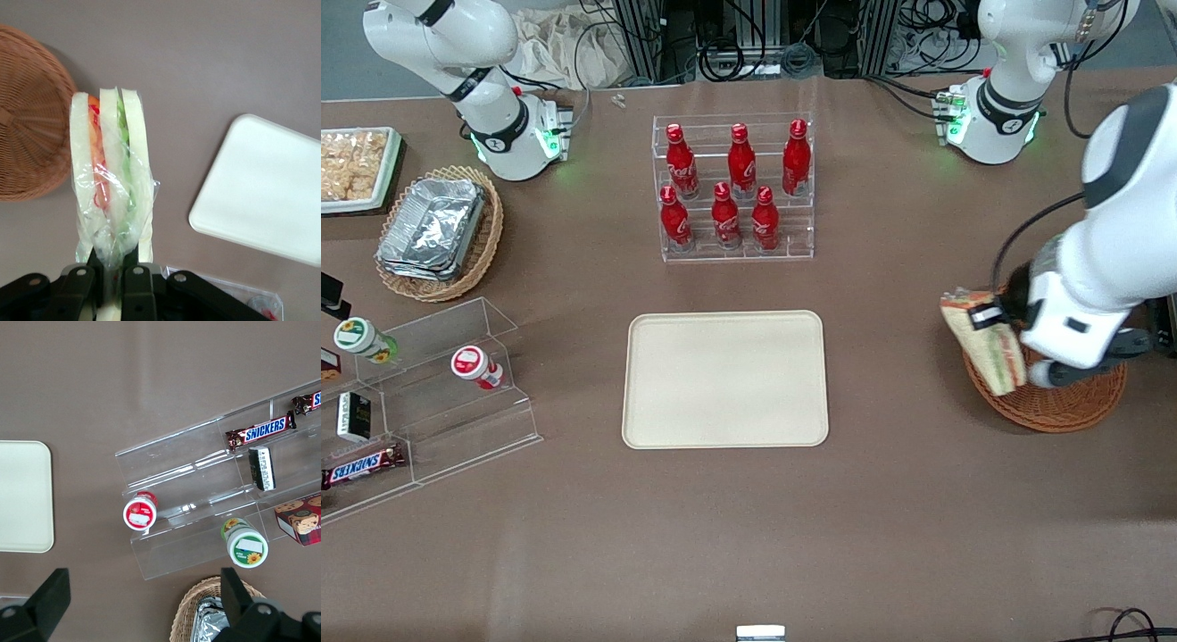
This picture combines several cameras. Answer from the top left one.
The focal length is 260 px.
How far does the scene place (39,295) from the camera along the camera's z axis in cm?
9.9

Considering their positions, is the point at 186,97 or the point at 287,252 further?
the point at 287,252

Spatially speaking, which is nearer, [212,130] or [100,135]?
[100,135]

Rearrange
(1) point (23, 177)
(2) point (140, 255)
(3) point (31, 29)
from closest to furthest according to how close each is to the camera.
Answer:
1. (2) point (140, 255)
2. (3) point (31, 29)
3. (1) point (23, 177)

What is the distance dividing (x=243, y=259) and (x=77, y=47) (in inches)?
22.51

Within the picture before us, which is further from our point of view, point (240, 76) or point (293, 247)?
point (293, 247)

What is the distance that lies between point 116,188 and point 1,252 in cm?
56.2

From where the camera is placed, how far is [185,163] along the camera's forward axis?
0.523 metres

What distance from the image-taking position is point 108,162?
0.461 ft

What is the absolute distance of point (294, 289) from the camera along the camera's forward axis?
0.658m

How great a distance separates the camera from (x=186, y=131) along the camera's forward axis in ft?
1.645

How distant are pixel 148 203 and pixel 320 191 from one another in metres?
0.551

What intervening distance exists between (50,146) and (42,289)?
16.08 inches

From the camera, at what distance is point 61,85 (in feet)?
1.326

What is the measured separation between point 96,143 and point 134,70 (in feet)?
1.134

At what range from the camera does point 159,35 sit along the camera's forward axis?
44.2 cm

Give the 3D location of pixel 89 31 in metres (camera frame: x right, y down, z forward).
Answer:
(-0.118, -0.215, 0.430)

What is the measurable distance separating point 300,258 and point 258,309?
160 mm

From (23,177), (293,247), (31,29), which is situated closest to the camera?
(31,29)

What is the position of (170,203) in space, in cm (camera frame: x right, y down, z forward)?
(2.1, 9.1, 55.0)

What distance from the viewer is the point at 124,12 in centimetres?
42.5

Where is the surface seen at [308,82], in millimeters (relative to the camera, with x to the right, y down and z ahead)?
(274, -144, 491)

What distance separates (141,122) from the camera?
0.508 feet
